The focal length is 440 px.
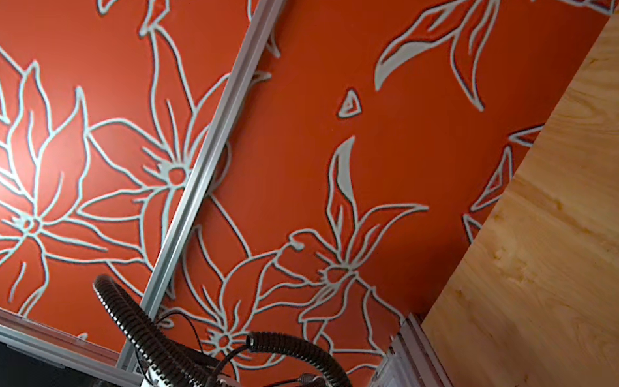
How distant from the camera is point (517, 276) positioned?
567 mm

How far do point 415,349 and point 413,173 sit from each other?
0.26 m

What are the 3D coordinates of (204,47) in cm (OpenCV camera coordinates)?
(-15.0, -19.1, 61.5)

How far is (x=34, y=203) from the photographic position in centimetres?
65.1

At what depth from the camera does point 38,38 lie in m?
0.59

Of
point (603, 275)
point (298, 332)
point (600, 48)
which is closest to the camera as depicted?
point (603, 275)

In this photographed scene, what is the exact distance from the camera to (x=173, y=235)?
66.1 cm

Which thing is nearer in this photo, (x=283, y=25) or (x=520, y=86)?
(x=283, y=25)

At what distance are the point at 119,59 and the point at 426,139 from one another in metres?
0.47

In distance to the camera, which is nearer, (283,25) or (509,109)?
(283,25)

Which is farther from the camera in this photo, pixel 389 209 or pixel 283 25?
pixel 389 209

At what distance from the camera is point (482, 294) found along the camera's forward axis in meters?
0.61

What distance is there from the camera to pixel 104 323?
72.0 cm

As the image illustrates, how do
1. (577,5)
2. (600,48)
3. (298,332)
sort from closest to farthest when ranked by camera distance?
1. (600,48)
2. (577,5)
3. (298,332)

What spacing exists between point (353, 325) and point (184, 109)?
44.5cm

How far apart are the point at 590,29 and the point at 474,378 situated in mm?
496

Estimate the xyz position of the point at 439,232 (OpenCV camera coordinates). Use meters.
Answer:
(0.214, 0.061, 0.739)

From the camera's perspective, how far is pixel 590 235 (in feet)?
1.62

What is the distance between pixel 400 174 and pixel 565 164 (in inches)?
8.82

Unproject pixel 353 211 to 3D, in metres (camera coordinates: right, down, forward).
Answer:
(0.069, 0.027, 0.714)

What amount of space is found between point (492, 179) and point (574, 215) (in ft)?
0.66

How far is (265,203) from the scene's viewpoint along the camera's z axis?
2.280 feet

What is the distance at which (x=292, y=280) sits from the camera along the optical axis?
29.07 inches
